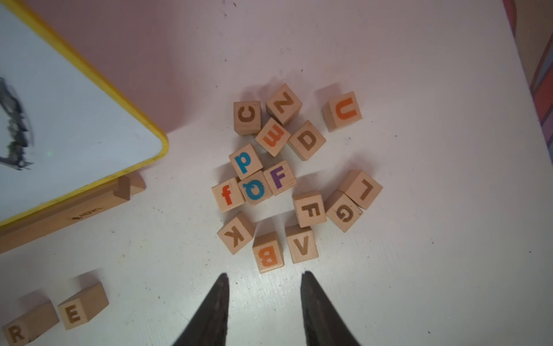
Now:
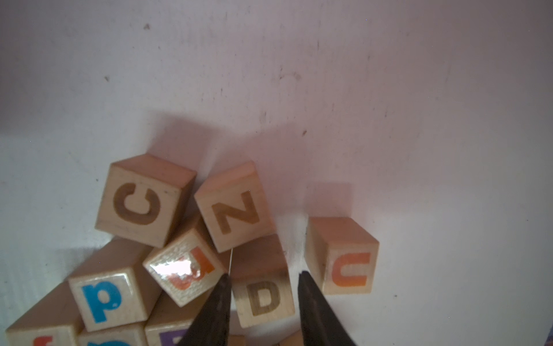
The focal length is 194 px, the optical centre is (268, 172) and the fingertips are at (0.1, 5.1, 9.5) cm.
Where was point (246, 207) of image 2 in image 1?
[286, 98]
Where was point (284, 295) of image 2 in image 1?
[317, 134]
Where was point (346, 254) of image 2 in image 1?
[339, 102]
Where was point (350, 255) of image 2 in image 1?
[341, 102]
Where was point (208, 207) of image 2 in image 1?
[272, 104]
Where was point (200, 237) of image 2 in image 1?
[274, 120]
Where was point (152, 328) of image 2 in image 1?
[266, 171]
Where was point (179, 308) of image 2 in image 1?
[274, 158]
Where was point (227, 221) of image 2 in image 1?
[281, 107]
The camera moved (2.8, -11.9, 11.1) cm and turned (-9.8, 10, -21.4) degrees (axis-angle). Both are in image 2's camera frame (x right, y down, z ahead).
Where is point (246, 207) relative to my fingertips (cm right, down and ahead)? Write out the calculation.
Match in image 1: (286, 98)
Lens distortion: small, but non-square pixels can throw off triangulation
Depth ≈ 8.9 cm
Right of the camera = (x − centre x) × depth ÷ focal length = (246 − 268) × 8.9 ÷ 194 = -1.0 cm
Down from the camera = (y − centre y) × depth ÷ focal length = (207 − 172) × 8.9 ÷ 194 = 1.6 cm
Offset = (right, down, depth) − fingertips = (-1.0, 1.6, 8.9) − (0.1, 5.1, 9.5) = (-1.1, -3.5, -0.6) cm
Would the fingertips close on that exact spot? no
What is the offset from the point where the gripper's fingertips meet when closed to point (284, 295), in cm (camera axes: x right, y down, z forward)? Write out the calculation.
Match in image 1: (317, 134)
Lens distortion: small
Without the rotation = (317, 134) rotated by (9.8, -10, 21.4) degrees = (301, 116)
Parallax in y = 116 − 295 = -179 px
Pixels from centre = 116 − 172 = -56 px
Depth = (focal length × move down − pixels from centre × move ahead) ÷ parallax = (194 × (-11.9) − (-56) × 11.1) ÷ (-179) = (-2308.6 − (-621.6)) ÷ (-179) = -1687 ÷ (-179) = 9.4 cm
Right of the camera ≈ 0.8 cm
Down from the camera ≈ 5.6 cm
Offset = (right, down, depth) − fingertips = (0.8, 5.6, 9.4) − (0.1, 5.1, 9.5) = (0.7, 0.5, -0.1) cm
Would the fingertips close on that exact spot? yes
